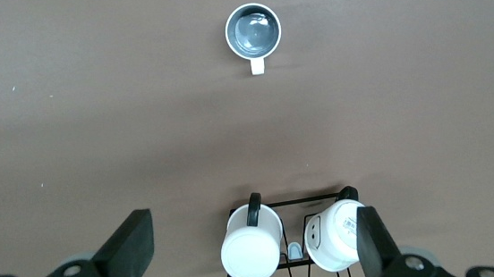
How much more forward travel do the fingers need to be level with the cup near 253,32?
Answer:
About 428 millimetres.
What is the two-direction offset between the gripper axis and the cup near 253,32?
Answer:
Shift 25 millimetres left and 103 millimetres up.
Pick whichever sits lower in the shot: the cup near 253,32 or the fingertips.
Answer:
The fingertips are lower in the shot.
